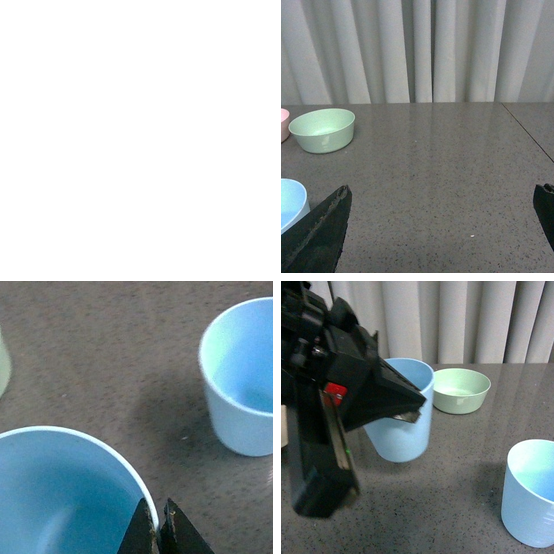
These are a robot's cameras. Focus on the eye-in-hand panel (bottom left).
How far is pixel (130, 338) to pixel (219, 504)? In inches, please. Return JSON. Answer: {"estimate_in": 6.3}
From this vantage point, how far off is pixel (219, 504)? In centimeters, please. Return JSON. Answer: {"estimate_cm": 23.3}
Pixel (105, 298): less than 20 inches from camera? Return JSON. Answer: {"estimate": true}
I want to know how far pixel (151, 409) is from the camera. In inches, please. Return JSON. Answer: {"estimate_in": 10.8}
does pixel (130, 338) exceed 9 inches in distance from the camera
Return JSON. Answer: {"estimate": true}
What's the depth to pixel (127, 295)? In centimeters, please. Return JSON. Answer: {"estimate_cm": 33.6}
